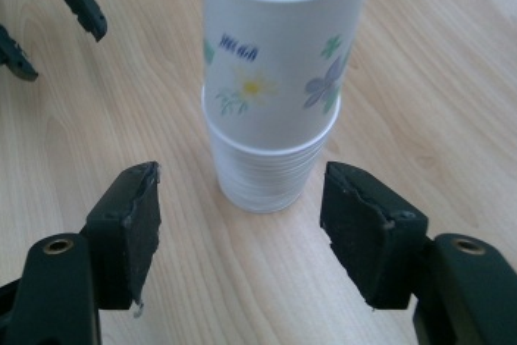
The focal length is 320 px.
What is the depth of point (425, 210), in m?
0.24
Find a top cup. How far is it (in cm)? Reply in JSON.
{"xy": [279, 34], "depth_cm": 10.1}
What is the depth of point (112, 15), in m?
0.36
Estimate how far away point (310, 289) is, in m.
0.23
